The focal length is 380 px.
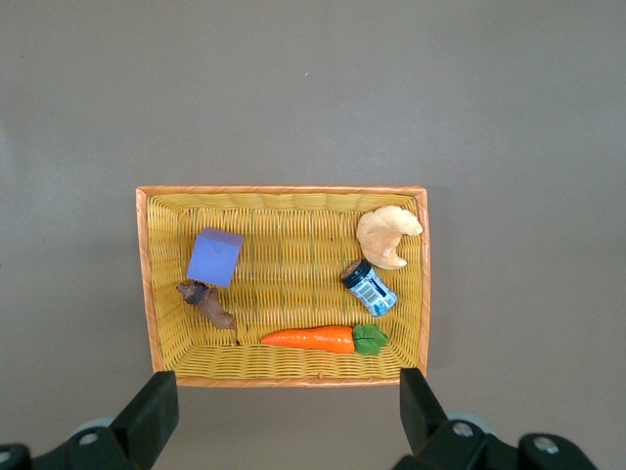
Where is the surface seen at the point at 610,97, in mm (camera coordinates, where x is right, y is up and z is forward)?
(444, 209, 563)

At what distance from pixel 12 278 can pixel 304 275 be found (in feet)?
1.48

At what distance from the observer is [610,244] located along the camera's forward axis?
23.28 inches

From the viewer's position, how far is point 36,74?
0.55 meters

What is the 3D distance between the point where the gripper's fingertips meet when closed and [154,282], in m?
0.41

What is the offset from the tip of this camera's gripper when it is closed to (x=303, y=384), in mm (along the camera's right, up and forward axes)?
(-6, -152, 377)

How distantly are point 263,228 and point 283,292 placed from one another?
0.339 ft

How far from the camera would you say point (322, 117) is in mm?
560

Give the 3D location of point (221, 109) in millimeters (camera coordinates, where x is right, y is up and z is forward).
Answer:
(-138, 187, 556)

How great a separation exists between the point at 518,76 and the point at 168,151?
533mm

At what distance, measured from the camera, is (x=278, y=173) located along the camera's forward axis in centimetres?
56.9

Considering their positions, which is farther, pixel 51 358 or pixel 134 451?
pixel 51 358

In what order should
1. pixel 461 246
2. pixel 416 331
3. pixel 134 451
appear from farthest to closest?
pixel 461 246
pixel 416 331
pixel 134 451

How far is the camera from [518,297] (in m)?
0.60

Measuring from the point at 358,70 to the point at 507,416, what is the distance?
60.3 cm

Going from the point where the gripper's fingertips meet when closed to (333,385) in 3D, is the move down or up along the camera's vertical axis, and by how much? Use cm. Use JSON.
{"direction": "down", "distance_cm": 15.4}

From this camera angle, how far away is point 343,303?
590mm

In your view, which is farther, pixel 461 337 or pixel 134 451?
pixel 461 337

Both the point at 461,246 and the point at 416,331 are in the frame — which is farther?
the point at 461,246

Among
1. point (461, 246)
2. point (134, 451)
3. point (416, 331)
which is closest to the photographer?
point (134, 451)

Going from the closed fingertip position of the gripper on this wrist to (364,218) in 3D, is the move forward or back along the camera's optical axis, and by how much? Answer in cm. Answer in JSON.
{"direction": "forward", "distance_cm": 37.7}

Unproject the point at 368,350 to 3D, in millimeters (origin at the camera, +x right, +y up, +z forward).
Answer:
(78, -168, 559)

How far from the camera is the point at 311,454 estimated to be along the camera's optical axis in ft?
2.05

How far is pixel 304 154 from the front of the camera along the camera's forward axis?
566mm

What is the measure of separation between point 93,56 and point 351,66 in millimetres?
375

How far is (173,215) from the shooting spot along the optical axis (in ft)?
1.80

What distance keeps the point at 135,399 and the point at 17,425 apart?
2.248ft
